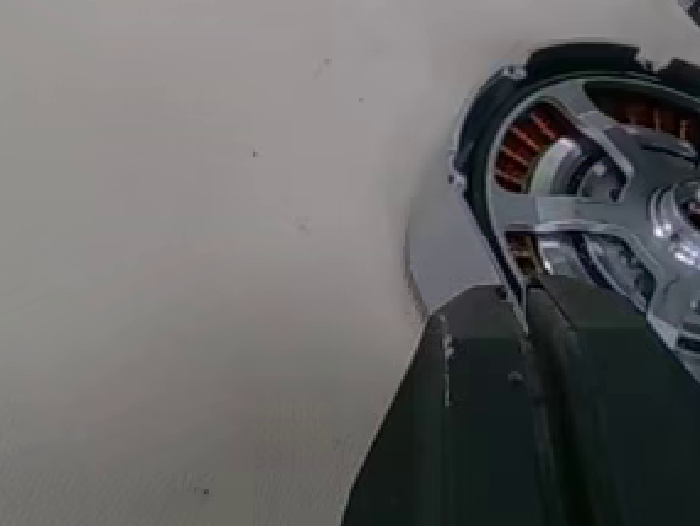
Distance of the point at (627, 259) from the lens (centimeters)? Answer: 14.6 cm
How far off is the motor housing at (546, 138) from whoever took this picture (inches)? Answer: 6.2 in
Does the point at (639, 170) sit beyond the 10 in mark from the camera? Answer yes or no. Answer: no
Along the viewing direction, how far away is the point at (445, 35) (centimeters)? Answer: 19.6 cm
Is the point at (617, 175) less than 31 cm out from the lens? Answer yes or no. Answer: yes
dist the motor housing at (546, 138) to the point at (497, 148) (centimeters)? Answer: 1.0 cm
